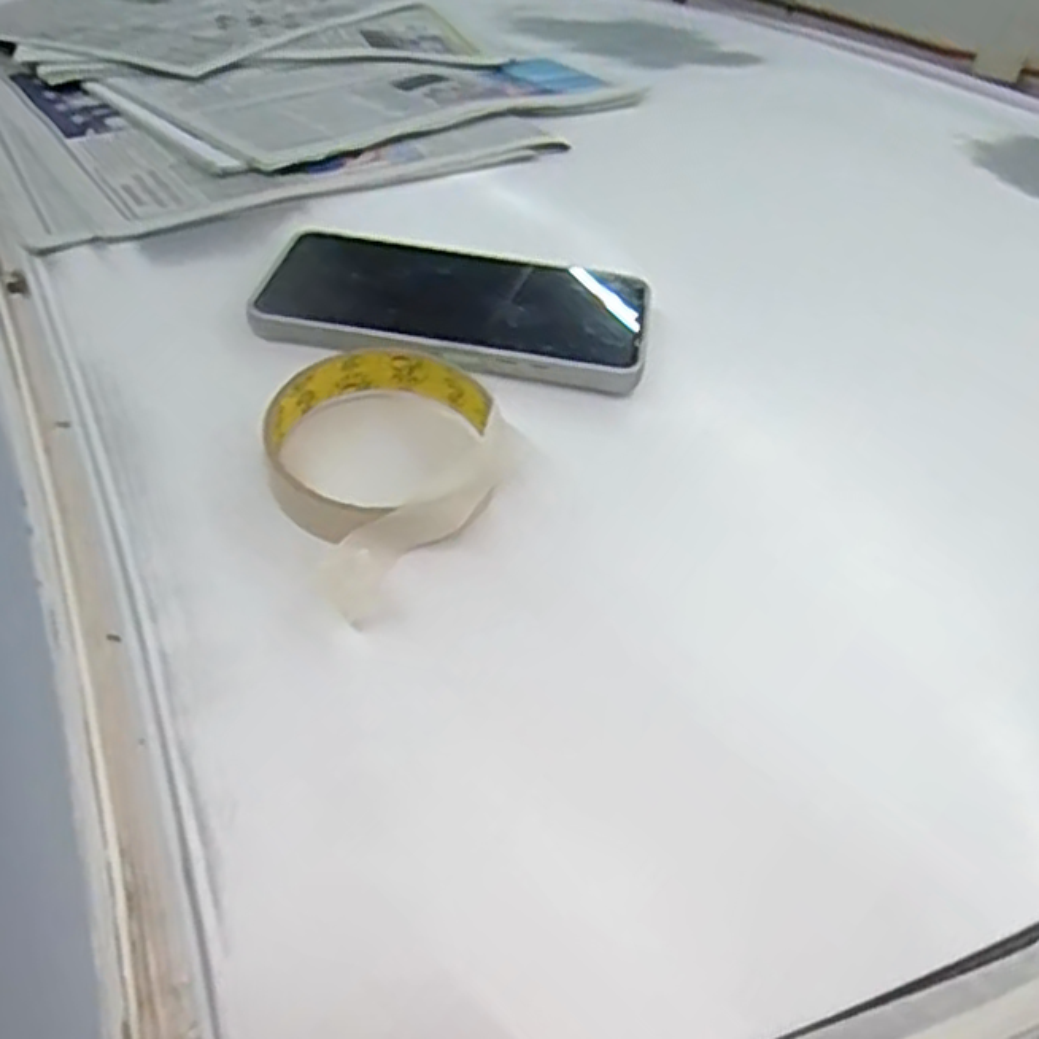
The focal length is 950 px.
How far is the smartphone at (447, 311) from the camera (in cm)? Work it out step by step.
Opposite edges: (262, 281), (645, 342)
True size across the line of sight: about 16.8 cm
Size in pixels = sqrt((645 - 262)^2 + (342 - 281)^2) = 388 px
Depth = focal length * true size / size in pixels = 950 * 16.8 / 388 = 41.1 cm
